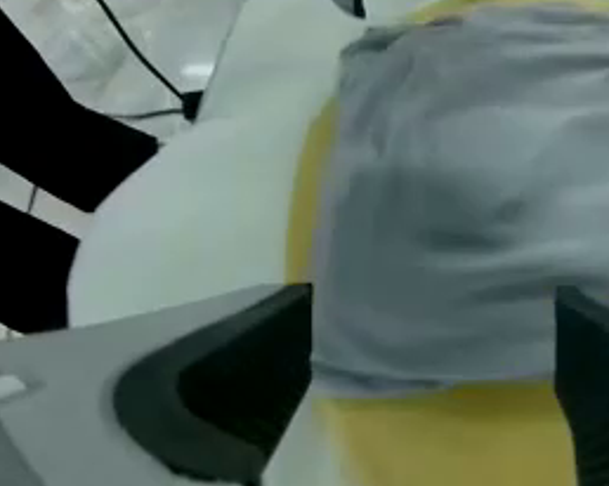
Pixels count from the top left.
Operator: Say whether the point at 152,76 is located less than 1500 mm from the camera that shot this. (Y/N)
Robot: Y.
Operator: Looking at this photo, what's the depth of the point at 562,168, in millimetres?
Robot: 129 mm.
Operator: Please determine how far apart the point at 513,102 and the point at 147,83 are. Report lengths in millimetres.
Robot: 684 mm.
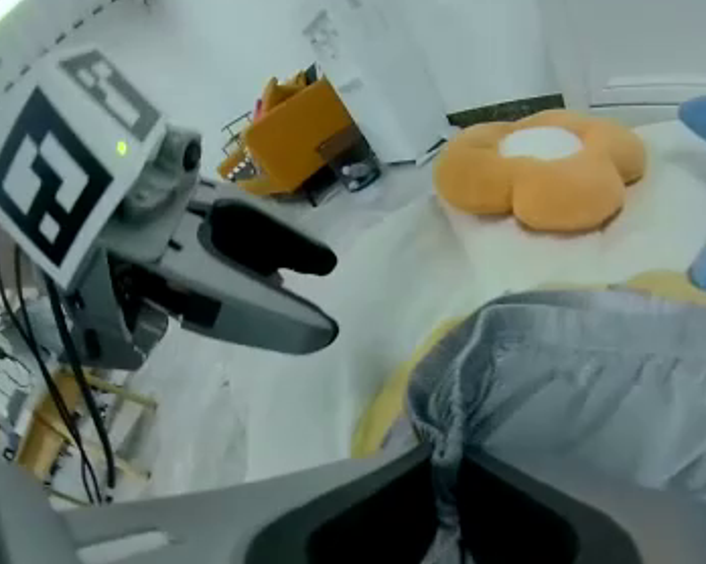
Operator: Say whether the point at 589,224 is located less than 600 mm from the camera that shot this. (Y/N)
Robot: Y.
Operator: Looking at this photo, what's the depth of the point at 416,283, in millimetres?
Robot: 344 mm.
Operator: Please determine how far apart the point at 567,61 and the point at 520,165 are. Report lengths in millimetres.
Robot: 335 mm.
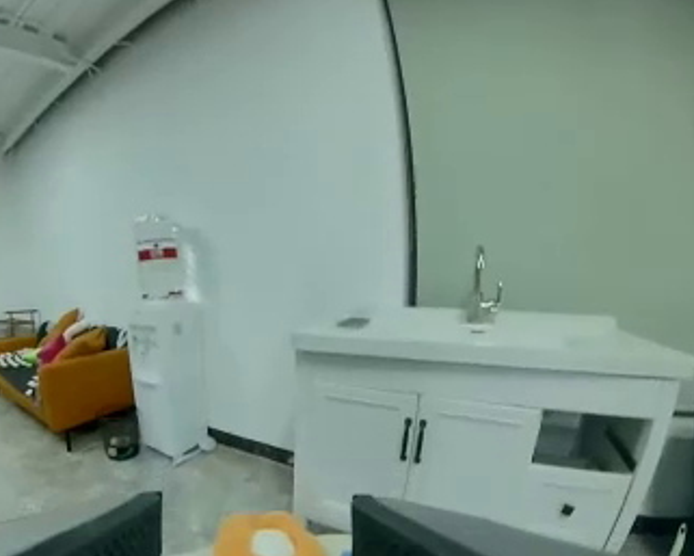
Operator: Say whether the point at 431,474 is located less than 580 mm from the camera that shot this. (Y/N)
Robot: N.
Operator: Looking at this photo, what's the depth of the point at 273,87, in millimetres?
Robot: 1447 mm.
Operator: Please determine how far apart the point at 83,213 and the point at 197,159 are. Report lengths in millimetres.
Robot: 1152 mm.
